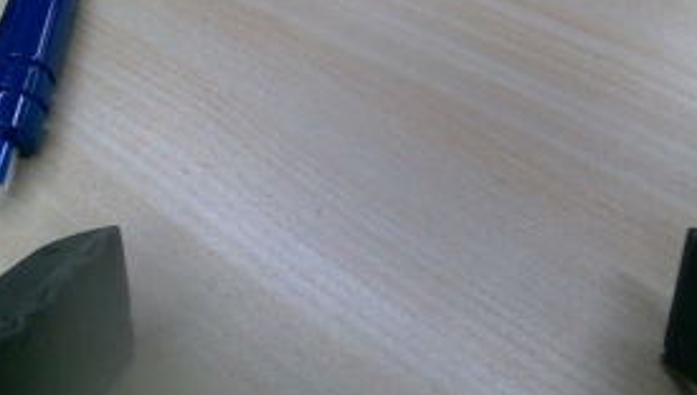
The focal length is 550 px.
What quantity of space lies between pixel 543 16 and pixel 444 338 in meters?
0.087

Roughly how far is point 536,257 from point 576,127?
0.034 meters

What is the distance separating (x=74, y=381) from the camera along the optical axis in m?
0.069

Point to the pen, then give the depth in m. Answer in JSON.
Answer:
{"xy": [21, 77], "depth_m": 0.115}

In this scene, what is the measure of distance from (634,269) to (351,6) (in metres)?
0.090

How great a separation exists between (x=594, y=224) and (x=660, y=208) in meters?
0.015

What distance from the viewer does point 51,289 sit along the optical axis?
0.212ft

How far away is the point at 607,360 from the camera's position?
99mm

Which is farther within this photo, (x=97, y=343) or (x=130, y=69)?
(x=130, y=69)

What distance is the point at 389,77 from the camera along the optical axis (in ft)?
0.424

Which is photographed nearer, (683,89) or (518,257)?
(518,257)

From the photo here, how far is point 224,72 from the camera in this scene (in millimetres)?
129

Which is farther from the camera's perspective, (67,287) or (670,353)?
(670,353)

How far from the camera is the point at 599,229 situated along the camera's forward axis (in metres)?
0.112

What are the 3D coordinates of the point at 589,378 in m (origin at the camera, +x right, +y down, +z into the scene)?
(0.043, 0.033, 0.098)

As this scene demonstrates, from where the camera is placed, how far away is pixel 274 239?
0.360 feet

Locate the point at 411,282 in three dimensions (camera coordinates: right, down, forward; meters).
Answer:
(0.012, 0.016, 0.106)

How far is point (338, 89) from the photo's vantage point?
12.7cm
